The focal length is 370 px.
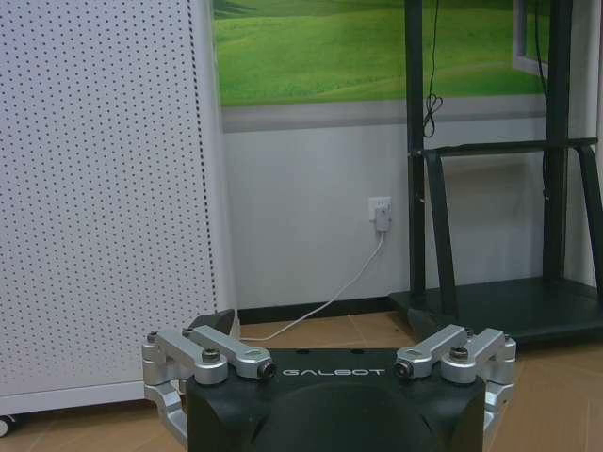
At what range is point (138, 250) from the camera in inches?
30.55

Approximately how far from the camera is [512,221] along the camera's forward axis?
142.7 cm

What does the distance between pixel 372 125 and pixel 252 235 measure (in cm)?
57.9

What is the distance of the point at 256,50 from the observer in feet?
4.080

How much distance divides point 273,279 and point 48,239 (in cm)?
74.8

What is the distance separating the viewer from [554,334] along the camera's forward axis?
0.986 m

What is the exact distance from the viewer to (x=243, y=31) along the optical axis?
48.46 inches

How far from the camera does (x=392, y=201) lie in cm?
136.5

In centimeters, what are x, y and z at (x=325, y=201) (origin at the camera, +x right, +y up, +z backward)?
(8.3, 11.4, -134.0)

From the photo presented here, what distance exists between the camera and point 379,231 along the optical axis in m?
1.353

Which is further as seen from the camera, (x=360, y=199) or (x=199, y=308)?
(x=360, y=199)

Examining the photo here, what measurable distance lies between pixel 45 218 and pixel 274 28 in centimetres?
92.5

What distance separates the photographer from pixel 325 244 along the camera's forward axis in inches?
53.59

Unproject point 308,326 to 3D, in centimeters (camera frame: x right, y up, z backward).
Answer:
(2.2, -33.2, -132.2)

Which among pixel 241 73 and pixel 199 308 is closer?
pixel 199 308

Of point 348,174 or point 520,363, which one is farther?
point 348,174

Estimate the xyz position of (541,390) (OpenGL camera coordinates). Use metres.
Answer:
(0.560, -0.369, -0.866)

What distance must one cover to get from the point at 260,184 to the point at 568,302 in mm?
1069

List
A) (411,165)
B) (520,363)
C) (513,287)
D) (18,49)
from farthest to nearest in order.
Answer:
(513,287)
(411,165)
(520,363)
(18,49)

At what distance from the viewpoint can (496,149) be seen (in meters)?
1.063

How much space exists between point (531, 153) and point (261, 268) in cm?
110.8

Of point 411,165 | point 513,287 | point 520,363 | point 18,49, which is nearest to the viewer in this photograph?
point 18,49

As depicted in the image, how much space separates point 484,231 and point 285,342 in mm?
864
